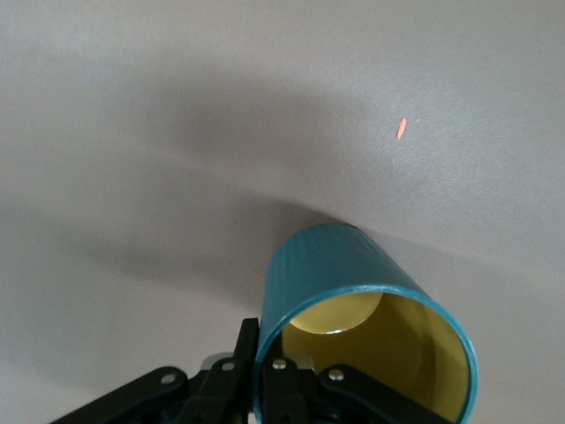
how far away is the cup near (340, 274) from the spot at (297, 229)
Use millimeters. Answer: About 81 millimeters apart.
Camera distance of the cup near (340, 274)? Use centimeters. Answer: Estimated at 12.5 centimeters.
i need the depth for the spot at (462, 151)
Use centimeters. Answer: Somewhere near 18.4 centimeters.
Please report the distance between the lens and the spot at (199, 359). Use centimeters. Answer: It's roughly 23.1 centimeters from the lens.
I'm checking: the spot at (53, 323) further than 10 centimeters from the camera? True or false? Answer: True
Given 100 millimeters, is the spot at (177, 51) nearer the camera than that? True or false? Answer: False
